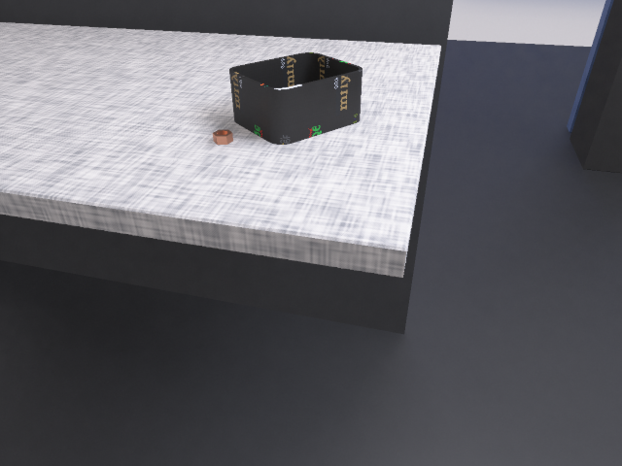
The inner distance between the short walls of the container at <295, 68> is 12 cm.
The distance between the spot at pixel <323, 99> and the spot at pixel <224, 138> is 12 cm.
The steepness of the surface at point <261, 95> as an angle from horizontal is 90 degrees.
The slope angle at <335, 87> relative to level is 90 degrees.
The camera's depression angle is 34 degrees.
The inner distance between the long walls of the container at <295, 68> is 10 cm.
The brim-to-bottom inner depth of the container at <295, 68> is 6 cm.
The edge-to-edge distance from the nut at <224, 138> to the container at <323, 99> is 3 cm.
